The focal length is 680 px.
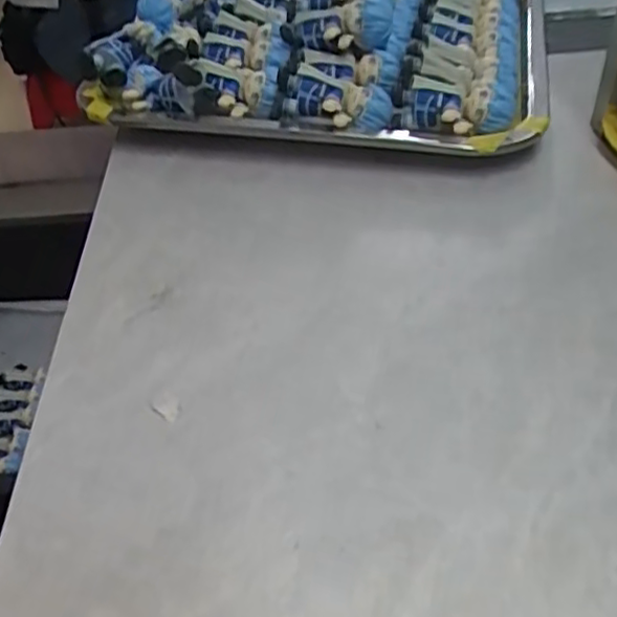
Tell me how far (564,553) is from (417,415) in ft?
0.203

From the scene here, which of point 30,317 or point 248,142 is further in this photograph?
point 30,317

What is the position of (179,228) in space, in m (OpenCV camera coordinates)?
(-0.060, -0.037, 0.319)

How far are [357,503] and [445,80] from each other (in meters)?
0.235

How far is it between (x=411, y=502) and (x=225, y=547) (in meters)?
0.057

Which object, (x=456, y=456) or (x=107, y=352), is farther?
(x=107, y=352)

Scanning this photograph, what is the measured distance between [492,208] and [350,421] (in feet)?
0.454

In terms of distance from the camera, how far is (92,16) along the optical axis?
104.1 cm

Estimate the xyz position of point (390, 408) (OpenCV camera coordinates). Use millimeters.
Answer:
(28, 34, 233)

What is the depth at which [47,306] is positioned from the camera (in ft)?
2.776

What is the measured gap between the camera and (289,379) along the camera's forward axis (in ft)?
0.807

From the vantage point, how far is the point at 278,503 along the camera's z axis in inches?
8.23

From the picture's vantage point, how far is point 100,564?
0.197 metres

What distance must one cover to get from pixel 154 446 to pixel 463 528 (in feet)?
0.332

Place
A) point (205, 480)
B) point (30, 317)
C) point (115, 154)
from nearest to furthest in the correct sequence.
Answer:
point (205, 480), point (115, 154), point (30, 317)

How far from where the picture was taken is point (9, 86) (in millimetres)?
2027

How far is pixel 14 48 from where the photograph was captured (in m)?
1.116

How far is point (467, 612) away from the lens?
181 millimetres

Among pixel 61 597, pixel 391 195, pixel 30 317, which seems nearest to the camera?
pixel 61 597

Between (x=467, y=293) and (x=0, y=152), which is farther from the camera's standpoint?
(x=0, y=152)

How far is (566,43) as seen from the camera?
453 millimetres

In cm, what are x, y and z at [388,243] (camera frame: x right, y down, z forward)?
(3.5, -2.8, 29.8)

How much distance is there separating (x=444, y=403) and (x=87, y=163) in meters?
0.973
